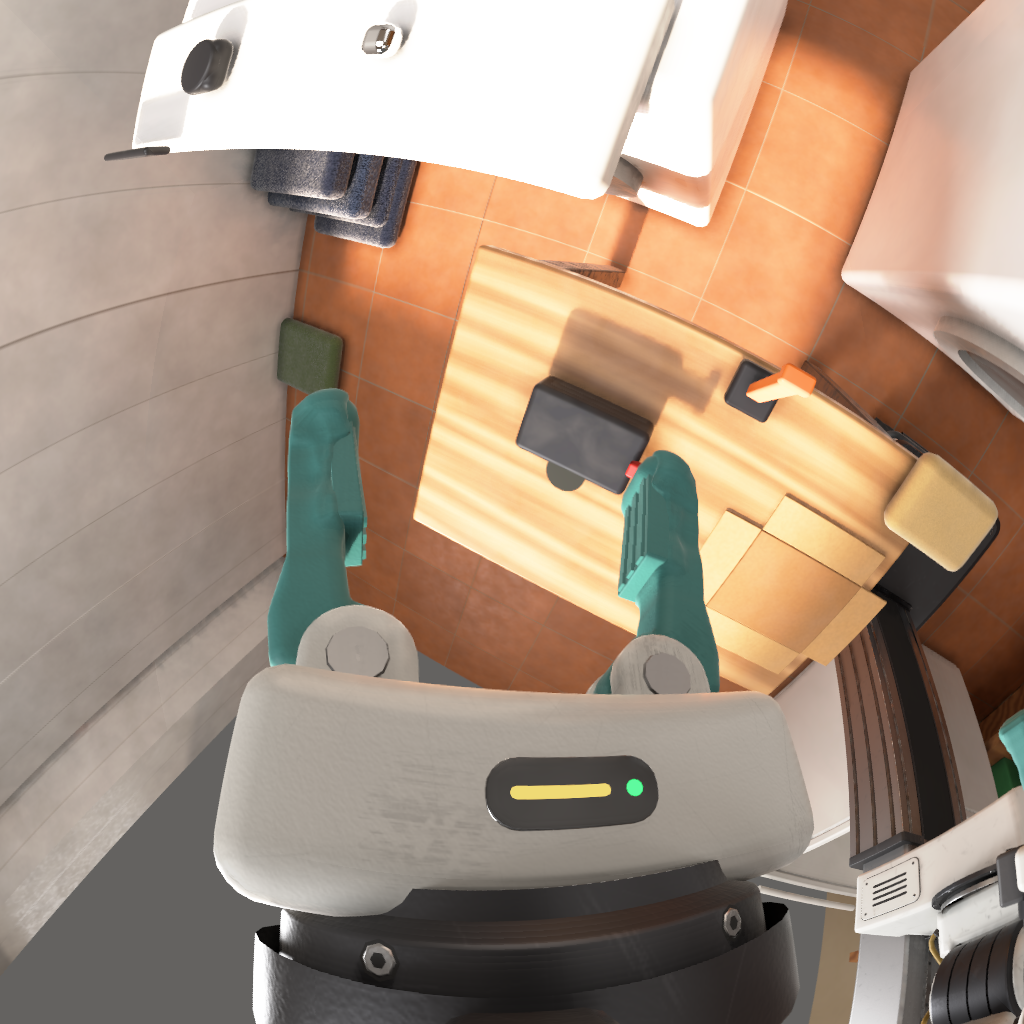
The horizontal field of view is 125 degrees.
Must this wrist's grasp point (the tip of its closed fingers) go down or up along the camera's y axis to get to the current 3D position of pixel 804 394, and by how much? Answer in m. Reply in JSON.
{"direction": "up", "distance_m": 0.066}

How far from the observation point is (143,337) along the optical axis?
3.060 feet

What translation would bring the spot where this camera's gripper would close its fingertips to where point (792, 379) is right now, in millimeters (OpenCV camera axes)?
(198, -76, 156)

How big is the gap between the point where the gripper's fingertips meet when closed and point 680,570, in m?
0.06

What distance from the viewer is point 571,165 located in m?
0.22

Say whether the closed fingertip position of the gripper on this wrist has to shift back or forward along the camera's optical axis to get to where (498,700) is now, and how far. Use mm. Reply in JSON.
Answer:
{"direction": "back", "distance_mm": 73}

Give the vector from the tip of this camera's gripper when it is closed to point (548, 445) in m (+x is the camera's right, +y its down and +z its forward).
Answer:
(0.041, -0.053, 0.365)

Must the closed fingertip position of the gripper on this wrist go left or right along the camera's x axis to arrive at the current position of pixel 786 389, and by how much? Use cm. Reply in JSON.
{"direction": "right", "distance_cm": 20.5}

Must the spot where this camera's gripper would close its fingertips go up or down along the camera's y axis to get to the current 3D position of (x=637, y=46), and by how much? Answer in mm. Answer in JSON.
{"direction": "up", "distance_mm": 258}

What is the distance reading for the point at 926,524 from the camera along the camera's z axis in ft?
1.19

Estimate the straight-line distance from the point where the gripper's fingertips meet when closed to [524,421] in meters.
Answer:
0.37

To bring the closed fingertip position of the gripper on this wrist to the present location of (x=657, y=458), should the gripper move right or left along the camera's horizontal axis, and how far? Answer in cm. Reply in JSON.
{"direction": "right", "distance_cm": 4.1}

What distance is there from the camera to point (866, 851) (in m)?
0.41

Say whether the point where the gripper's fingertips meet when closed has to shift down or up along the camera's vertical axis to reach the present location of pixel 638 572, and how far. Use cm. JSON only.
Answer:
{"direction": "down", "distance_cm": 2.9}

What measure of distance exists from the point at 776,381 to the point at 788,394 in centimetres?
1.5

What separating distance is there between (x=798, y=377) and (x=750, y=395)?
0.12 meters

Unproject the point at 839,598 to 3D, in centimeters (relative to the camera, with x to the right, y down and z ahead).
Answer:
(40.3, 10.6, 47.4)

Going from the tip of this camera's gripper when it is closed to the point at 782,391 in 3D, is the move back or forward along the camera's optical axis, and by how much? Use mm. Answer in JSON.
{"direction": "forward", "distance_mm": 188}

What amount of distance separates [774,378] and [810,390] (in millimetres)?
44

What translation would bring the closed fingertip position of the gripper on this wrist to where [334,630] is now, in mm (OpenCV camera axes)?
(-23, 34, -57)
